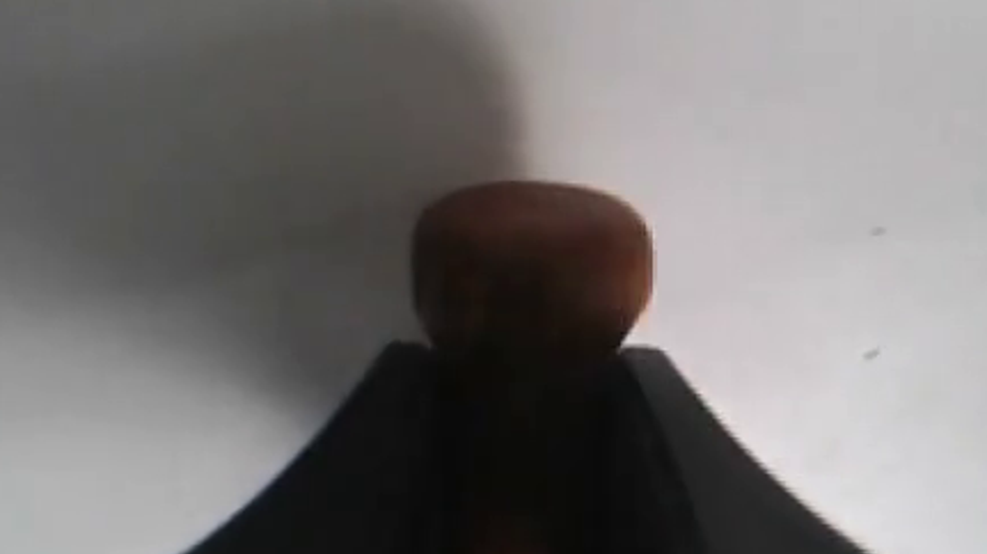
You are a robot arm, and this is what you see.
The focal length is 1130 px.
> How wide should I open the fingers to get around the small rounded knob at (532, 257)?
Approximately 2.4 centimetres.
